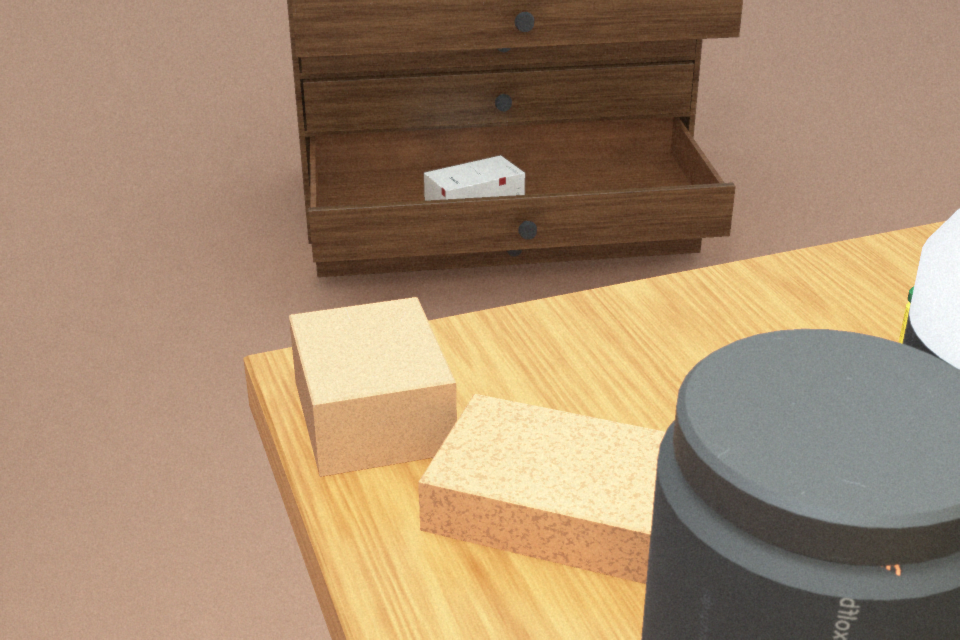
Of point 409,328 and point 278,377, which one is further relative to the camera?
point 278,377

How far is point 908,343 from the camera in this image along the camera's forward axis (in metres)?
0.346

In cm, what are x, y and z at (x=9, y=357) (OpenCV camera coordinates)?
(-68.5, 5.5, 177.2)

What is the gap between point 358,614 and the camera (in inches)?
15.78

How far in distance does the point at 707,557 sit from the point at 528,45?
1490 millimetres

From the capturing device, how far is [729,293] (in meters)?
0.579

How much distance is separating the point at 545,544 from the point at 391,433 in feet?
0.256

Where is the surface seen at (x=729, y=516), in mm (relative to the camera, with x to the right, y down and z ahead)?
(58, 46, 284)

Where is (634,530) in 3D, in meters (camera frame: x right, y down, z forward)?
(0.051, 0.069, 0.401)

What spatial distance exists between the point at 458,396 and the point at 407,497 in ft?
0.222

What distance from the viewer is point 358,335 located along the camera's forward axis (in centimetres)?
48.3

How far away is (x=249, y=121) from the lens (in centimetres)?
254.0

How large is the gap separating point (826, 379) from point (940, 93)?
8.423 ft

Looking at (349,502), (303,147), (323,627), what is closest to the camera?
(349,502)

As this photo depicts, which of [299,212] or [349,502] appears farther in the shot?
[299,212]

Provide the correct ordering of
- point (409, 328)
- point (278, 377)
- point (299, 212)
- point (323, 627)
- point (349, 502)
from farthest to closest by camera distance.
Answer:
1. point (299, 212)
2. point (323, 627)
3. point (278, 377)
4. point (409, 328)
5. point (349, 502)

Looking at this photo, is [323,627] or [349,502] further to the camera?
[323,627]

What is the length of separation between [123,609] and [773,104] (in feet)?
5.923

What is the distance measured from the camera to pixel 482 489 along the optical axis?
0.418 m

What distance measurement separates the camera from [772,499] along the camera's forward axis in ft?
0.897

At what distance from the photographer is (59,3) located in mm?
3260

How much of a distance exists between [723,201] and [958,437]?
1.561 metres

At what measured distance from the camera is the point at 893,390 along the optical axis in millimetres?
308
